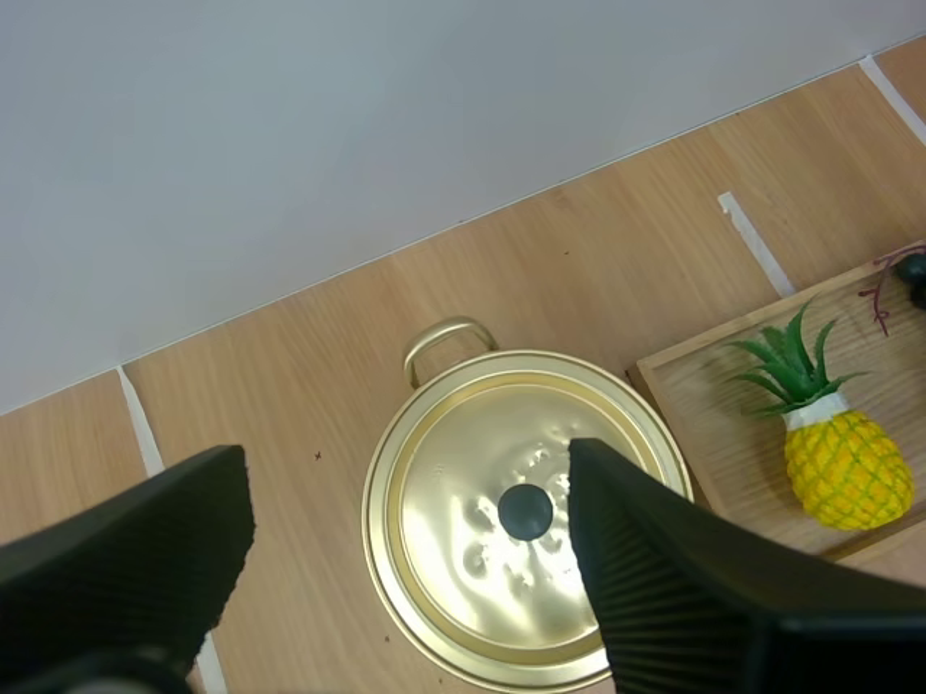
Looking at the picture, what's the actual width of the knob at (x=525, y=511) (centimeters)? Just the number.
3
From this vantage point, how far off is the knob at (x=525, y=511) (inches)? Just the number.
11
